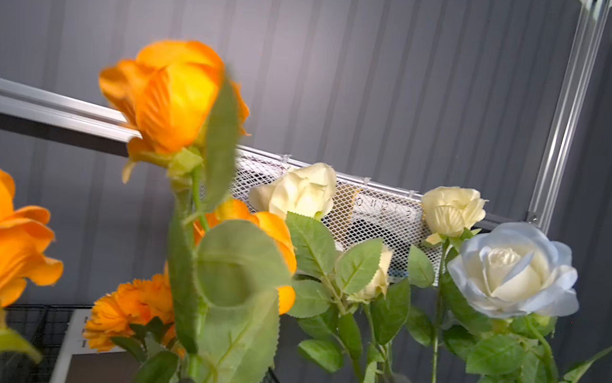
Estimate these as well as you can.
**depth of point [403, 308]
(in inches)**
Approximately 10.7 inches

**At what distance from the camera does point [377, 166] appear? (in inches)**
Approximately 20.6 inches

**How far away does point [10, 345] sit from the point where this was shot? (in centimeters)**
Approximately 11.1 centimeters

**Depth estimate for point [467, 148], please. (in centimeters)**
Approximately 61.3 centimeters

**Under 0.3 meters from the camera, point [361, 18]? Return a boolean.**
False

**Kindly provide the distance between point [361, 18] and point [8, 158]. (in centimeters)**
Approximately 47.1 centimeters

